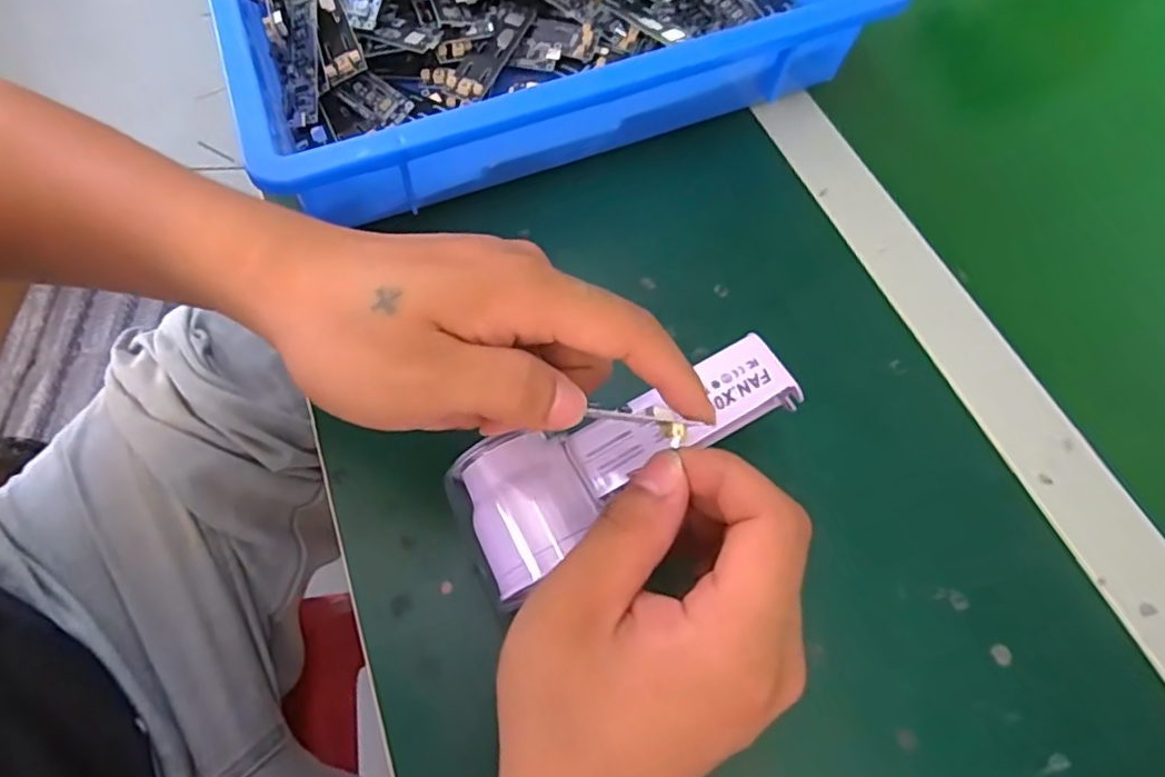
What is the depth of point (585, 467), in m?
0.259
